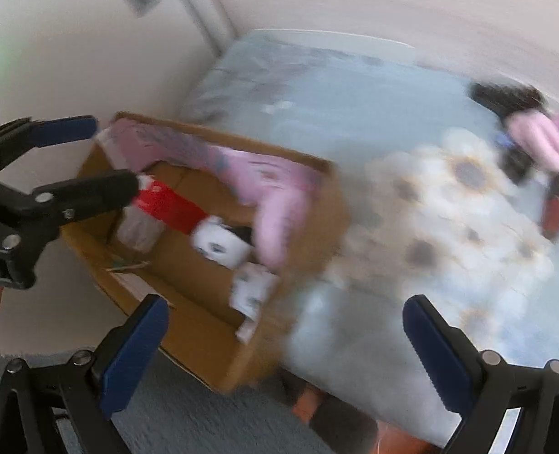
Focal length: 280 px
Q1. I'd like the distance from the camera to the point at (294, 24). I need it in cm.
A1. It's roughly 34.0 cm from the lens.

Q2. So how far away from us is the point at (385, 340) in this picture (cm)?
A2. The point at (385, 340) sits about 22.6 cm away.

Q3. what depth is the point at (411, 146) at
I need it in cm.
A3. That's 28.2 cm.

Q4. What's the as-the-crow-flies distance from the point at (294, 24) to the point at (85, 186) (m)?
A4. I get 0.384 m.

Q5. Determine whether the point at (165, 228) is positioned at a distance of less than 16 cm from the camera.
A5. no

